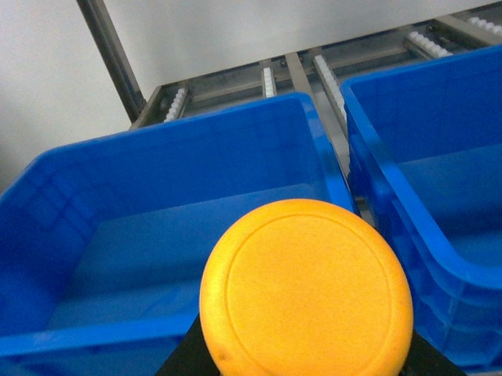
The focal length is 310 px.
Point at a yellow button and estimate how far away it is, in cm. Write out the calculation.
Position in the image: (306, 297)
Edge pixels: (201, 287), (408, 287)
Size in pixels = 408 − 201 = 207 px
Physical size ≈ 4.4 cm
Distance = focal length × physical size / size in pixels = 310 × 4.4 / 207 = 6.6 cm
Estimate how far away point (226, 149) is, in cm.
48.1
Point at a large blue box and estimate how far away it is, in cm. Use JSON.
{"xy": [114, 221], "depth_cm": 57.0}
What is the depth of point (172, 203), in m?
0.553
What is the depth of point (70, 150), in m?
0.483
